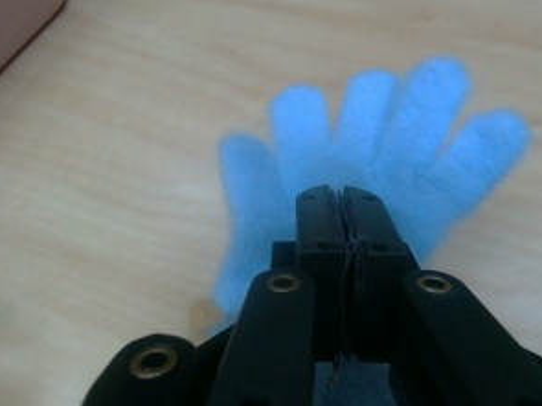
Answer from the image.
Q1. Is the point at x=528, y=173 further back in the scene than the point at x=416, y=377? Reply YES or NO.
A1. YES

Q2. Is the point at x=311, y=140 further back in the scene than the point at x=135, y=35? Reply YES or NO.
A2. NO

Q3. Is the point at x=346, y=116 further back in the scene than the point at x=256, y=384? Reply YES or NO.
A3. YES

Q4. What's the distance to the point at x=263, y=241 from the camera position? Answer in cm. Digits only.
A4. 18.1

Q5. The point at x=311, y=140 and the point at x=263, y=241: distance? Answer in cm. Digits only.
A5. 6.0

Q6. How far off is the point at x=528, y=173 from the point at x=416, y=377? Answer in cm. Digits only.
A6. 15.4

